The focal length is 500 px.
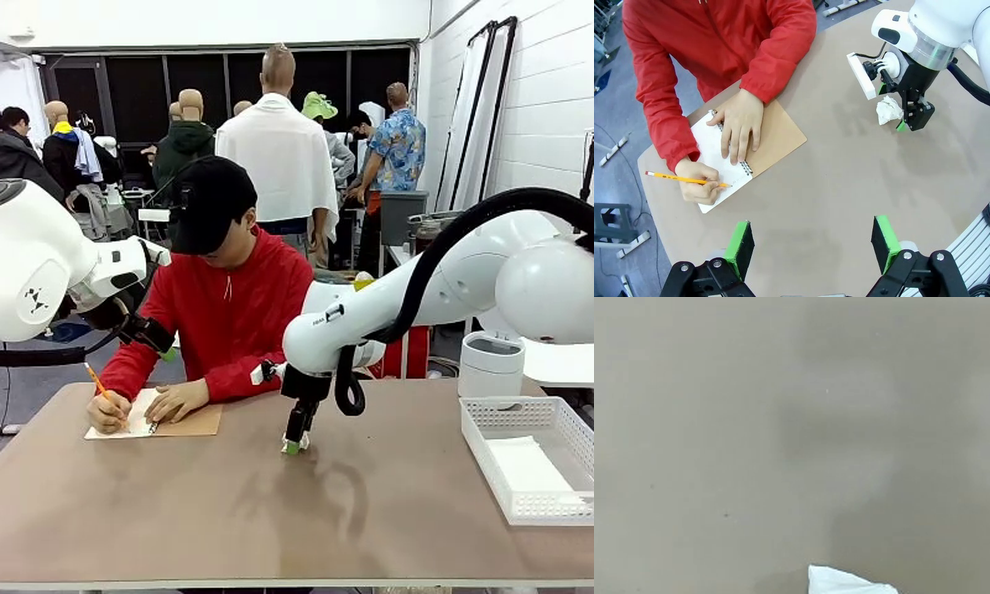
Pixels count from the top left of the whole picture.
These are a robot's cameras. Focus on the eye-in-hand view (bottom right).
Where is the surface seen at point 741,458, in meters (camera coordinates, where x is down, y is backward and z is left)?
(0.004, -0.155, 0.016)

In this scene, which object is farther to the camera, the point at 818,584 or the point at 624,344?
the point at 624,344

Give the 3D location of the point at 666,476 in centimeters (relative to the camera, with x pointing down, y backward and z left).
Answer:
(0.9, -16.1, 4.2)

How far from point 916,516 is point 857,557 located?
2.2cm

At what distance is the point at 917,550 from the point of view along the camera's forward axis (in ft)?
0.47

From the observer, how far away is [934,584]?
144 mm

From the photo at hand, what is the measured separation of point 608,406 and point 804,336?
2.79 inches

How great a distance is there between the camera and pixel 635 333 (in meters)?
0.16

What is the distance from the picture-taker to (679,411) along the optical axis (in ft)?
0.52

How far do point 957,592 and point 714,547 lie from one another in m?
0.08

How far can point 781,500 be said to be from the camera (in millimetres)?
153

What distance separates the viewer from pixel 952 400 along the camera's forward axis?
0.14 meters

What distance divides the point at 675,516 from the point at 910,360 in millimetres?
89

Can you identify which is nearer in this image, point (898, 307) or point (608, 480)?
point (898, 307)

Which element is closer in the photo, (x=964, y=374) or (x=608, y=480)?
(x=964, y=374)

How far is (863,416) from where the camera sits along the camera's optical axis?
0.15 m

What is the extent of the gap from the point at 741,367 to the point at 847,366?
0.03m

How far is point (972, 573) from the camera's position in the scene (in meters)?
0.14

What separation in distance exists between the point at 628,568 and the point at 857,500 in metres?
0.08

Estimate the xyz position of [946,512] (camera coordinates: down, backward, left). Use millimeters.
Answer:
(19, -142, -46)

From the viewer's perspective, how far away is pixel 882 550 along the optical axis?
0.15 meters
